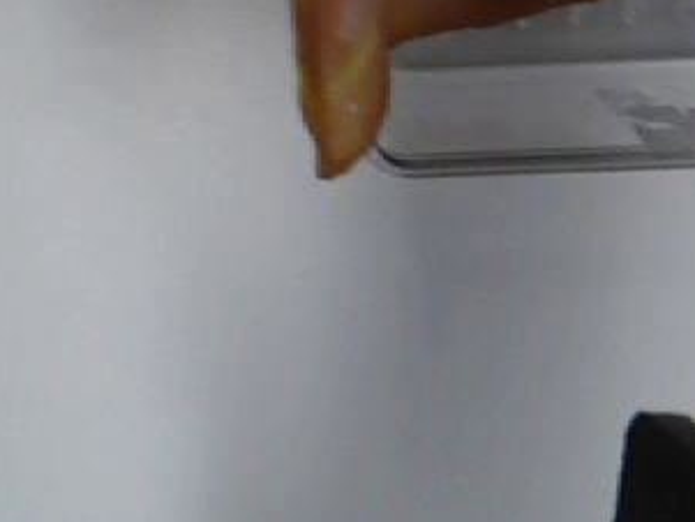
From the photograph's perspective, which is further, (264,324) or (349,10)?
(264,324)

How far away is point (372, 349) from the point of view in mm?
269

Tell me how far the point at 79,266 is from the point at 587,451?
12.8 centimetres

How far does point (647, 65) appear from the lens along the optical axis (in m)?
0.25

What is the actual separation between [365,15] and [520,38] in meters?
0.08

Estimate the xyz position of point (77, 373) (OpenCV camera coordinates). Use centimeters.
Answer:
(-6.4, 2.7, 26.7)

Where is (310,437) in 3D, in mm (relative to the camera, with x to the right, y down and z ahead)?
(-9, 42, 277)

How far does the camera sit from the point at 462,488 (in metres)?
0.28

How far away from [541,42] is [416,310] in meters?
0.07

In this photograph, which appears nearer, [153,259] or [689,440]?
[689,440]

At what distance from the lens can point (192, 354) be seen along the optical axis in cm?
26.7

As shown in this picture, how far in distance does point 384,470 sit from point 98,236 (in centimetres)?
9.0

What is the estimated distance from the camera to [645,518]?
11.7 cm

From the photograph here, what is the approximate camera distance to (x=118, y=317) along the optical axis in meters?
0.26

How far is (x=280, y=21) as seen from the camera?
0.24m

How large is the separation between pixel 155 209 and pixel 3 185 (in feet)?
0.11

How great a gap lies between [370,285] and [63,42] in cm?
8.8

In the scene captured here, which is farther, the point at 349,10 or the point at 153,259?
the point at 153,259

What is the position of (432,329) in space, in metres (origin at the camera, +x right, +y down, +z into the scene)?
(0.020, 0.016, 0.268)

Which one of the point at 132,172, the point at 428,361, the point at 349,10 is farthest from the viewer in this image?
the point at 428,361

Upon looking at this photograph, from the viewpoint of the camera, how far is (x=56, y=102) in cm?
24.3

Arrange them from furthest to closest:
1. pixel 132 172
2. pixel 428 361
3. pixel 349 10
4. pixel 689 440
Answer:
pixel 428 361 → pixel 132 172 → pixel 349 10 → pixel 689 440

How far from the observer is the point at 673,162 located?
0.679 feet
